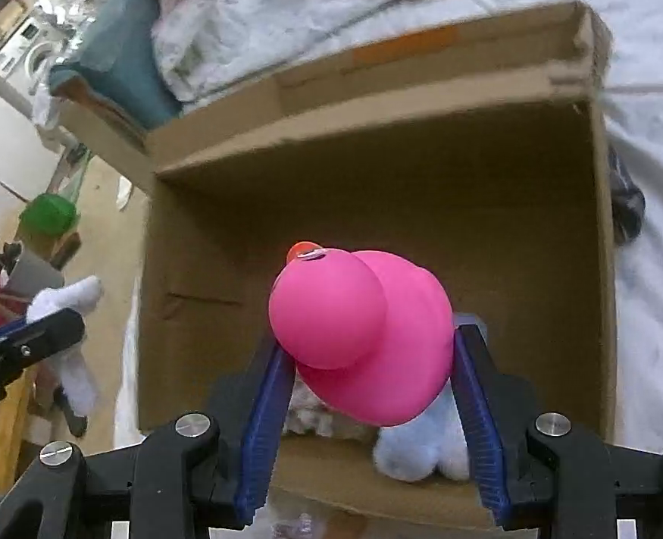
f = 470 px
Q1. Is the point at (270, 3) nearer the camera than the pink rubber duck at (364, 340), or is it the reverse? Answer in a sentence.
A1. The closer one is the pink rubber duck at (364, 340).

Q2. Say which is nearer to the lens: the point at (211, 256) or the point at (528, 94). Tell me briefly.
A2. Closer: the point at (528, 94)

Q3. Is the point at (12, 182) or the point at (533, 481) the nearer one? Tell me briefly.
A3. The point at (533, 481), it seems.

